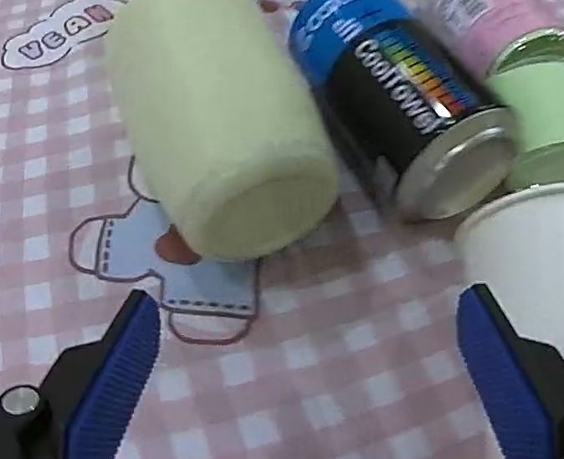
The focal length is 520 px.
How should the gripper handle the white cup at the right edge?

Grip it gently and keep it upright.

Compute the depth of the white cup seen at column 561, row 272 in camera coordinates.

0.147 meters

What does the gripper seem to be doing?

It seems to be reaching with open jaws toward a group of containers, perhaps to pick one up.

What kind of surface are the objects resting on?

They are on a pink and white checked cloth with cartoon designs printed on it.

